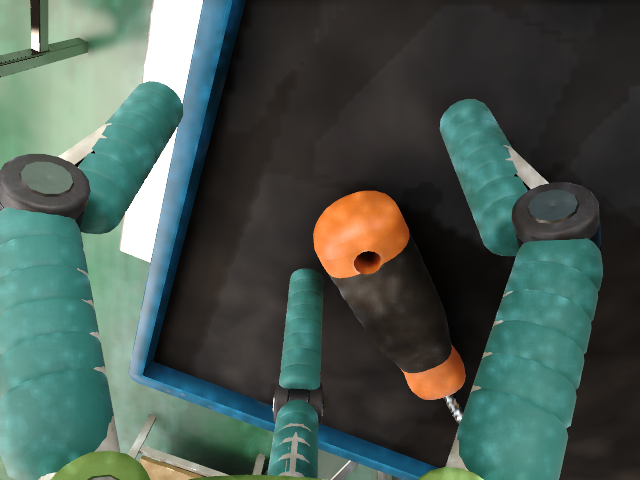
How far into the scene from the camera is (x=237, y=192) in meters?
0.158

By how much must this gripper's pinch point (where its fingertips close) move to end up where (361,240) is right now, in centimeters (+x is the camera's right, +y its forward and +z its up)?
(1.6, -0.4, -1.6)

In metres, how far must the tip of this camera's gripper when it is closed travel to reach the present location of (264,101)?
0.036

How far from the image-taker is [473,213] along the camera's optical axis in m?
0.088

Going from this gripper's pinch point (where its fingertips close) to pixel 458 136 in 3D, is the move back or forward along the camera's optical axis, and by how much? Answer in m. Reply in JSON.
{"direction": "back", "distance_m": 0.028}

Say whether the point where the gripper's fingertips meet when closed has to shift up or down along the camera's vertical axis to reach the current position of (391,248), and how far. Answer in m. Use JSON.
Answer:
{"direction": "down", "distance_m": 0.019}

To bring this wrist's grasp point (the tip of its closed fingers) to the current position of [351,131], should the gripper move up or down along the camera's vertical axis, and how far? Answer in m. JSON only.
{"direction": "up", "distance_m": 0.021}

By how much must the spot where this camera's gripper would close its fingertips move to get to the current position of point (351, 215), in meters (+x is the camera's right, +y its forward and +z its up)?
(0.014, 0.000, -0.008)

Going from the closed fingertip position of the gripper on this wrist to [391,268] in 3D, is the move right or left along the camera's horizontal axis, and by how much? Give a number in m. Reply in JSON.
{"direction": "right", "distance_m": 0.027}

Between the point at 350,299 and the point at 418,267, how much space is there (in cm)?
2.6

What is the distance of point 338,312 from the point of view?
187 millimetres

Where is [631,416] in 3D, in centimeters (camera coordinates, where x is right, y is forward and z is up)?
(15.4, 19.8, -8.7)

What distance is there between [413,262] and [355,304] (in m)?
0.025

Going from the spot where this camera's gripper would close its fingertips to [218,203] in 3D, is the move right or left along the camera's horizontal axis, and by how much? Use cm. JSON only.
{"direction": "left", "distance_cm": 3.8}

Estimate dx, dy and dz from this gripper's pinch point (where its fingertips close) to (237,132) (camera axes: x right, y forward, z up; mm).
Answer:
(-26, 15, 23)

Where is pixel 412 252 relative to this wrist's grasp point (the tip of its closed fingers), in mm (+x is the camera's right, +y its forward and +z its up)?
(34, 5, -20)

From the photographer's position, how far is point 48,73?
3.765 ft

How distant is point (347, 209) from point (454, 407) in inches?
4.80

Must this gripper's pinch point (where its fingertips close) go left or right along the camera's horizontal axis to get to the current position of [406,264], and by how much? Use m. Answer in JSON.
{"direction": "right", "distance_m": 0.032}

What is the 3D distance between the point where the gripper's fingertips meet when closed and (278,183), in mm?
28
